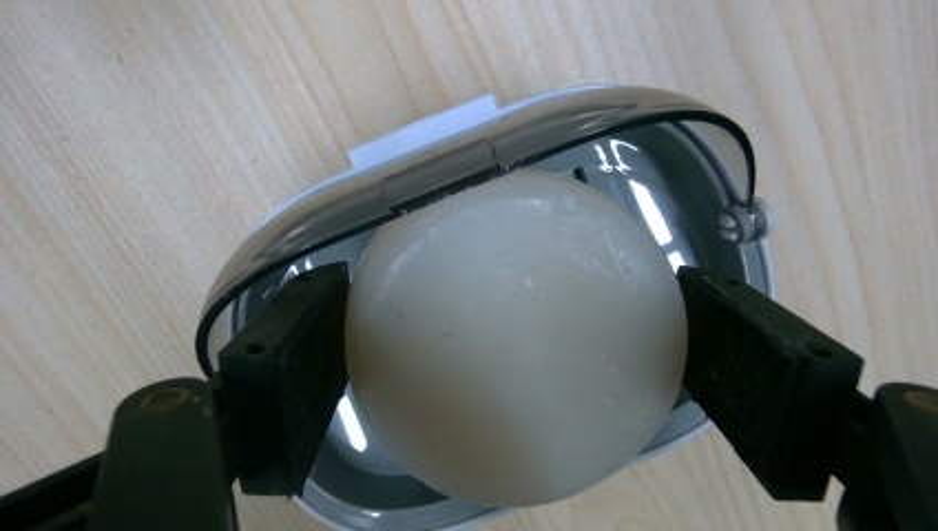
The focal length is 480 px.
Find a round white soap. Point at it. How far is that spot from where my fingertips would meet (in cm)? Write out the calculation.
Where the fingertips would meet: pixel (506, 293), depth ~ 11.2 cm
Round white soap: pixel (516, 326), depth ~ 7.6 cm
Ahead = object depth - fingertip depth = 7.6 - 11.2 = -3.6 cm
Right of the fingertips ~ -0.1 cm
Down from the fingertips ~ 0.3 cm
Distance = sqrt(ahead**2 + right**2 + down**2) = sqrt((-3.6)**2 + (-0.1)**2 + 0.3**2) = 3.6 cm
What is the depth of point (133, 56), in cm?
13.3
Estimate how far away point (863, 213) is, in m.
0.164
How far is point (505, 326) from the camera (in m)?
0.076
